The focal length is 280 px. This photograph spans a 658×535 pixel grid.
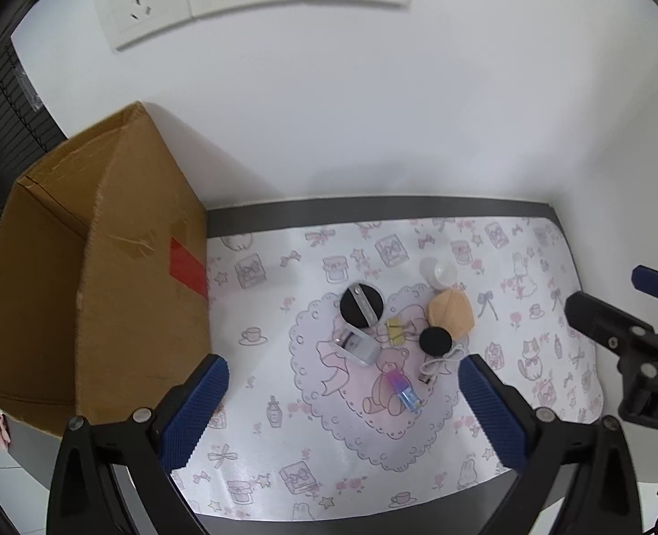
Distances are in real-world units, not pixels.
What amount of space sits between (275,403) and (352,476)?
0.12 m

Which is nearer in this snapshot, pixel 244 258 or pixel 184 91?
pixel 184 91

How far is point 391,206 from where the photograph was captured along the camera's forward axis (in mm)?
375

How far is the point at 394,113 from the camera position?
9.65 inches

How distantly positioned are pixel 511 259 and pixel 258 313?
0.36 m

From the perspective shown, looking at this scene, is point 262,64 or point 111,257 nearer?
point 111,257

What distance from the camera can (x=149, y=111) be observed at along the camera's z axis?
0.643 ft

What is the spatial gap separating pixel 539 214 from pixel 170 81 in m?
0.56

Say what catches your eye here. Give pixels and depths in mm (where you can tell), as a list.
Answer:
- white cap (438, 271): 340 mm
- white cable (427, 367)
- yellow clip (395, 332): 302 mm
- pink-blue tube (404, 390): 269 mm
- clear case (359, 350)
- black round lid (362, 306): 308 mm

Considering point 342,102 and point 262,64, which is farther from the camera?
point 342,102

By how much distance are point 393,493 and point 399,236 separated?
330mm

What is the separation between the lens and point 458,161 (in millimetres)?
315

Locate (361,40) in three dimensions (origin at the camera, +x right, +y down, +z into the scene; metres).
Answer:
(0.023, -0.185, 0.167)

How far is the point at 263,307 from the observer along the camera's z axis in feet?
1.05

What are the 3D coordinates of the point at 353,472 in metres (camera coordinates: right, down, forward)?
(0.025, 0.232, 0.248)

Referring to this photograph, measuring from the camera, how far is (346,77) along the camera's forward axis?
20.4 cm

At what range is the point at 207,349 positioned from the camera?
285 mm

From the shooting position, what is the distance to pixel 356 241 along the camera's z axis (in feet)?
1.16
